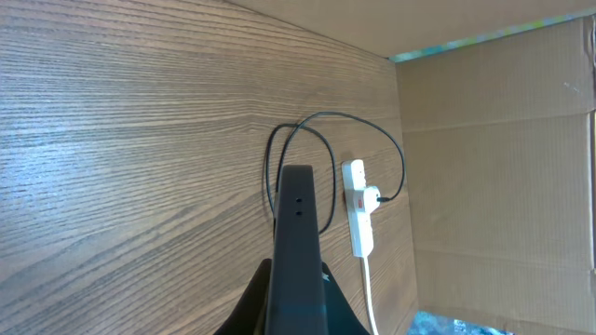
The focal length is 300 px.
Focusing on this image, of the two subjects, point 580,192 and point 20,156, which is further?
point 580,192

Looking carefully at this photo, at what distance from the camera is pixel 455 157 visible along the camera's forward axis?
857mm

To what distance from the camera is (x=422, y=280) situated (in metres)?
0.970

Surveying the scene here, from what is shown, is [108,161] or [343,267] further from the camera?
[343,267]

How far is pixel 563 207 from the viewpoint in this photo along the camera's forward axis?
733 mm

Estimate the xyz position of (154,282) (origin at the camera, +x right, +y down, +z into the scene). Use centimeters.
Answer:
(-14.9, 11.7, 30.9)

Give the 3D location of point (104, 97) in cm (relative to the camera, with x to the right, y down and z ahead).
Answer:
(-18.2, -6.6, 28.1)

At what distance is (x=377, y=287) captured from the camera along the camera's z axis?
74.0 cm

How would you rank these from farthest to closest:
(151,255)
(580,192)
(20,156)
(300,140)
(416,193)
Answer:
(416,193) → (580,192) → (300,140) → (151,255) → (20,156)

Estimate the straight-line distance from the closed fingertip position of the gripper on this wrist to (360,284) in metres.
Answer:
0.634

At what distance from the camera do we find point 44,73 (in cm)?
24.6

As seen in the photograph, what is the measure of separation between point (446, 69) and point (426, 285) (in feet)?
2.175

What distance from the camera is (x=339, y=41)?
65.0 cm

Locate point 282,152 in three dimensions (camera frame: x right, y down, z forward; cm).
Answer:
(-2.6, -2.5, 48.0)

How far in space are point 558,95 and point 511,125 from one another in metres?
0.110

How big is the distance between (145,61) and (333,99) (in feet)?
1.258

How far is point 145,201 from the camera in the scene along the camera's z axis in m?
0.307

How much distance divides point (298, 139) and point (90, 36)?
12.43 inches

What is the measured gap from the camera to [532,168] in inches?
29.77

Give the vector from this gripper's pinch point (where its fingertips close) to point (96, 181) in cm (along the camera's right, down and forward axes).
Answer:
(-18.3, -2.1, 17.7)

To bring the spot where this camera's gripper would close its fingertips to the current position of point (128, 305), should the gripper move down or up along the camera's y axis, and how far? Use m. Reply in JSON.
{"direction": "down", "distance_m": 0.099}

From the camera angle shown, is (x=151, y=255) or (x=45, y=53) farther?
(x=151, y=255)

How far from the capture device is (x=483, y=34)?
753 millimetres

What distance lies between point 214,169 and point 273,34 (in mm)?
245

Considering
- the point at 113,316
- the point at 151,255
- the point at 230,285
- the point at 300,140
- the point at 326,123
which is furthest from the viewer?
the point at 326,123

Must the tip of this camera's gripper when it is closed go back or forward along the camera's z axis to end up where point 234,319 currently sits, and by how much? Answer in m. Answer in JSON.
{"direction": "back", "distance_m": 0.036}

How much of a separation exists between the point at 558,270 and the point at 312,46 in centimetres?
82.0
